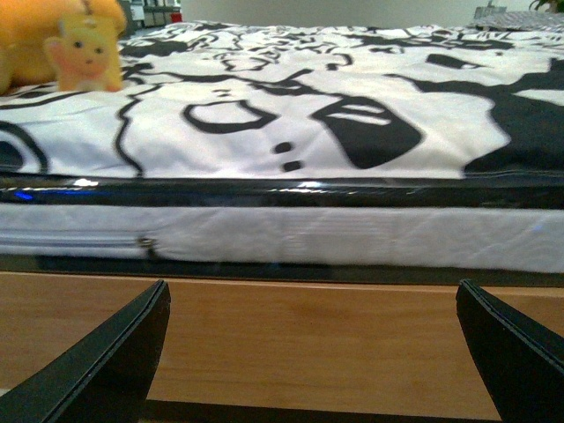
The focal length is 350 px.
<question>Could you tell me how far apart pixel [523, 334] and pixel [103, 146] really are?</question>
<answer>About 27.3 centimeters.</answer>
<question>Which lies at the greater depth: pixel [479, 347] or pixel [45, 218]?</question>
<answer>Pixel [45, 218].</answer>
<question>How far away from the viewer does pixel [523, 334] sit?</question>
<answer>About 7.4 centimeters.</answer>
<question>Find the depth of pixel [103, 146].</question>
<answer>About 26.0 centimeters.</answer>
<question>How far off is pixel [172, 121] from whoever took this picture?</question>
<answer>About 27.5 centimeters.</answer>
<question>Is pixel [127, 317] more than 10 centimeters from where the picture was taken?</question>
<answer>No.</answer>
